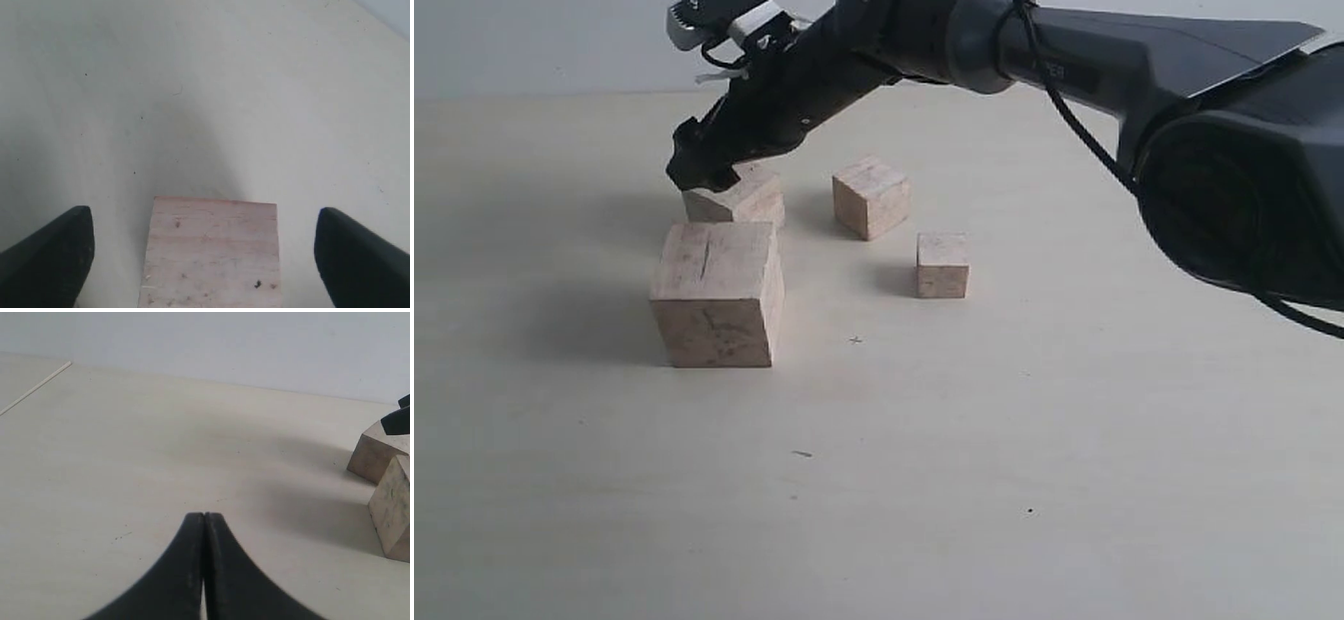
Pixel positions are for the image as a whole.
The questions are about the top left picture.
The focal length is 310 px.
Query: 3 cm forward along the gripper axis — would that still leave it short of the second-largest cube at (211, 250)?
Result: no
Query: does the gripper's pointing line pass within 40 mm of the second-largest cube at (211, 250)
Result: yes
